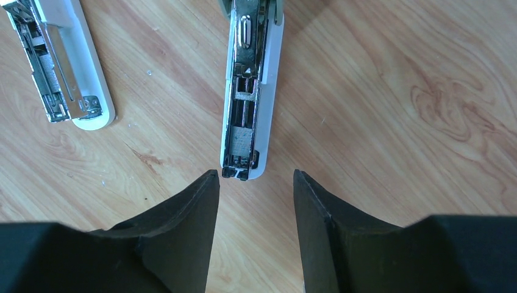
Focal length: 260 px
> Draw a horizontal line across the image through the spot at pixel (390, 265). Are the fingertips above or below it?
Above.
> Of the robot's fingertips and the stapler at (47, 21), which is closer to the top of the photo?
The stapler at (47, 21).
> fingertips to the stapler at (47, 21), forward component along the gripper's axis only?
59 mm.
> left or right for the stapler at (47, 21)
Left.
